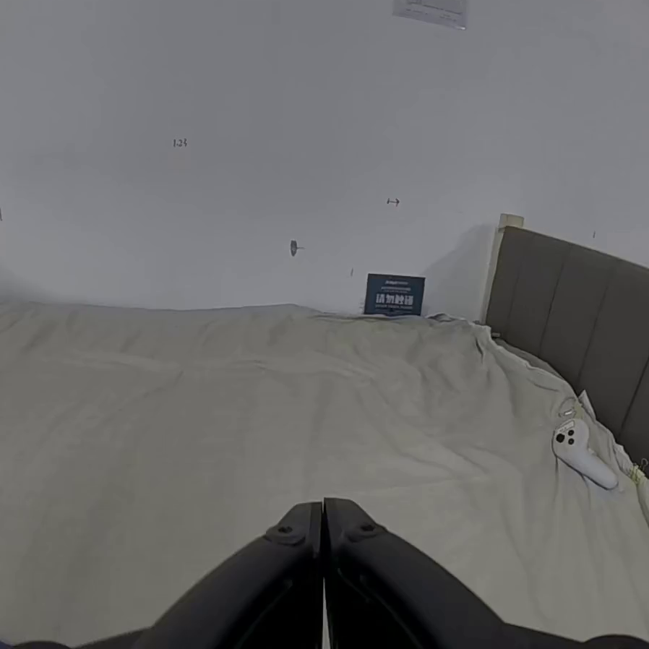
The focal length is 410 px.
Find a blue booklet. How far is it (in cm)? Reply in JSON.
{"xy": [394, 296], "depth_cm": 121.9}
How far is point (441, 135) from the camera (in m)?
1.070
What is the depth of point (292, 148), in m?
1.048
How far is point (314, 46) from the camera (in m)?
0.952
